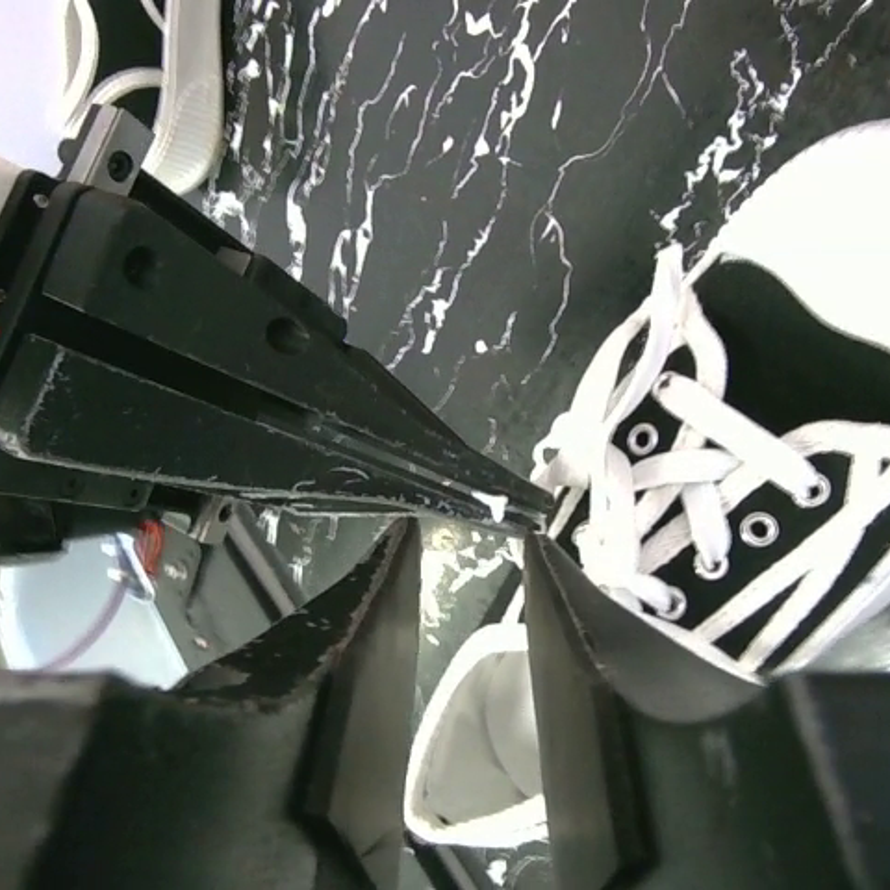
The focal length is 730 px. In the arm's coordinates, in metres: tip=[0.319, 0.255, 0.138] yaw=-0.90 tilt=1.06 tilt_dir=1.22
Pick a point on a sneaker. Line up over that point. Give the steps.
Sneaker: at (471, 788)
Spot straight below the gripper: (599, 523)
Gap right in the image ~ -0.066 m
Gap up in the image ~ -0.099 m
Image right, in the arm's axes = (cos(yaw), sin(yaw)) = (cos(-0.90), sin(-0.90)) = (0.622, -0.783)
Image up, in the arm's axes = (-sin(yaw), cos(yaw)) = (0.783, 0.622)
Move = gap right * image right + gap up * image up = -0.066 * (0.622, -0.783) + (-0.099) * (0.783, 0.622) = (-0.119, -0.010) m
Target = tip + move = (0.319, 0.255) + (-0.119, -0.010) = (0.200, 0.245) m
Distance to move = sqrt((-0.119)**2 + (-0.010)**2) = 0.119 m
Lined up already (within 0.02 m)? 0.119 >= 0.02, so no
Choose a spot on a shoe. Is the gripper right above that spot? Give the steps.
Shoe: at (165, 50)
Spot straight below the gripper: (599, 523)
Gap right in the image ~ -0.312 m
Gap up in the image ~ 0.245 m
Image right, in the arm's axes = (cos(yaw), sin(yaw)) = (cos(-0.90), sin(-0.90)) = (0.622, -0.783)
Image up, in the arm's axes = (-sin(yaw), cos(yaw)) = (0.783, 0.622)
Move = gap right * image right + gap up * image up = -0.312 * (0.622, -0.783) + 0.245 * (0.783, 0.622) = (-0.002, 0.397) m
Target = tip + move = (0.319, 0.255) + (-0.002, 0.397) = (0.317, 0.652) m
Distance to move = sqrt((-0.002)**2 + 0.397**2) = 0.397 m
Lined up (within 0.02 m)? 0.397 >= 0.02, so no
